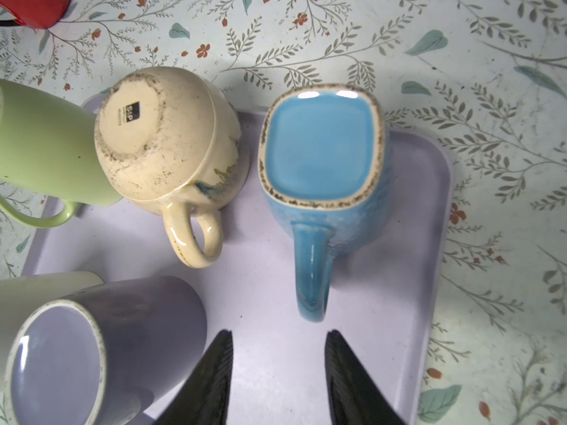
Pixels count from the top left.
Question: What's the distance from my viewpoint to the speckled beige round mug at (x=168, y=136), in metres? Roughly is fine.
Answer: The camera is 0.14m from the speckled beige round mug at (x=168, y=136).

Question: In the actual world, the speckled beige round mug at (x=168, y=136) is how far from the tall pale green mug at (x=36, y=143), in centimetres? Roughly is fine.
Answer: Looks like 12cm.

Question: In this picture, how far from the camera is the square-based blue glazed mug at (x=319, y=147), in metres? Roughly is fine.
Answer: I'd estimate 0.10m.

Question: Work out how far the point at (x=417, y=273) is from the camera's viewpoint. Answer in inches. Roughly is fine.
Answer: Its depth is about 7in.

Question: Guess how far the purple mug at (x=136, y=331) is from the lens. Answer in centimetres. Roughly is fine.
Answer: It's roughly 14cm from the lens.

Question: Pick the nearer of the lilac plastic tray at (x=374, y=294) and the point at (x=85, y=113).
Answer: The lilac plastic tray at (x=374, y=294) sits closer.

